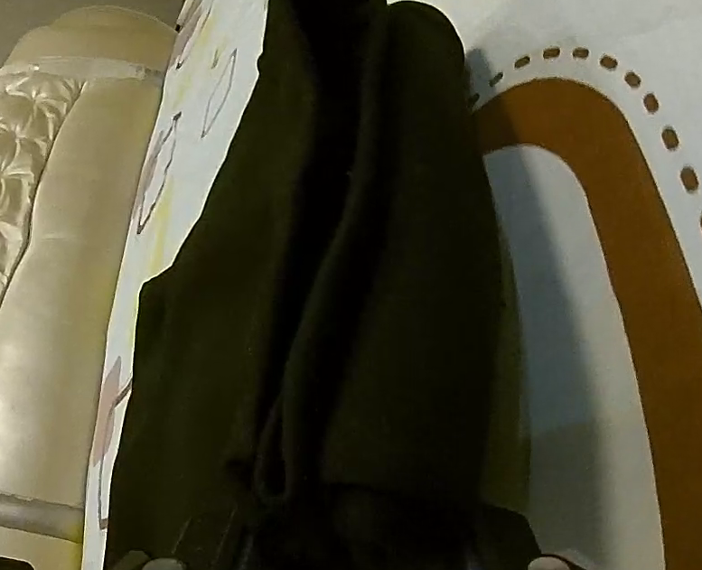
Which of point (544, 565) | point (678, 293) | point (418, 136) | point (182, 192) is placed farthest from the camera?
point (182, 192)

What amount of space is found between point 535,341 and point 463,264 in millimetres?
35

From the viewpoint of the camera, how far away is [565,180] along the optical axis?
0.430 ft

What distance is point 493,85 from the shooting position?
0.168m

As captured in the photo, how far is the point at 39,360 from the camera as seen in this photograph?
3.368 feet

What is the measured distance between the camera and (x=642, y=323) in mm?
102

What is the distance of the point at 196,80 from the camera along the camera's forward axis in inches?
36.19

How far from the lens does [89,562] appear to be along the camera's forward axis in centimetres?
77.6

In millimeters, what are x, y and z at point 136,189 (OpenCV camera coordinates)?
(-533, -245, 1303)

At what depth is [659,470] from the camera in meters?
0.090

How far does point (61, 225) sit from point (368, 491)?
4.354 ft

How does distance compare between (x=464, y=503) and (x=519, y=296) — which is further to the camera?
(x=519, y=296)

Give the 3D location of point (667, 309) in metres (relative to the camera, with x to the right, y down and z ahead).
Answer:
(0.063, 0.004, 0.098)

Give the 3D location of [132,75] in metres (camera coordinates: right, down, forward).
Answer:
(-0.645, -0.631, 1.479)

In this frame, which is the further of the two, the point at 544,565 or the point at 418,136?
the point at 418,136

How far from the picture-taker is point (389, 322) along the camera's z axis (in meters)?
0.099

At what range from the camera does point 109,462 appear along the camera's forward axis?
755 mm

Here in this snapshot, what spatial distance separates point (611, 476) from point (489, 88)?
0.124 meters

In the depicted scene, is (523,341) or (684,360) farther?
(523,341)

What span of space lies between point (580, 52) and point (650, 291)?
7.4 centimetres

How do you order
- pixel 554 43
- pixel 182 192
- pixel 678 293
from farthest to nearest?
pixel 182 192 > pixel 554 43 > pixel 678 293

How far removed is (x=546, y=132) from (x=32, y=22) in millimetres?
2351

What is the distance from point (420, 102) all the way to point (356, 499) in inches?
3.57
